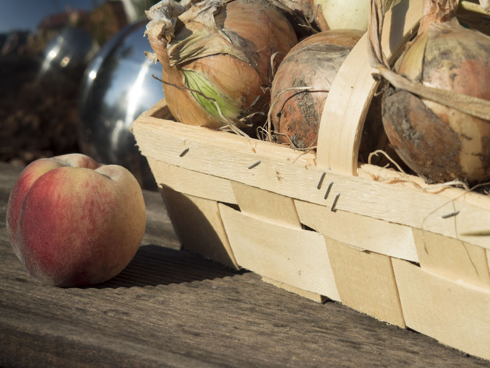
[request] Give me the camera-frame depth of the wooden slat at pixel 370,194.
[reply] approx. 519 mm
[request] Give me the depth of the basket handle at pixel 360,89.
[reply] approx. 518 mm
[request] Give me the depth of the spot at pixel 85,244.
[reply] approx. 565 mm
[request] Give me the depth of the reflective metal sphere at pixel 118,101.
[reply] approx. 797 mm
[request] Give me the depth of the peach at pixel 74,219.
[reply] approx. 564 mm
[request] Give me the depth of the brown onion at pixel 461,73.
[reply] approx. 494 mm
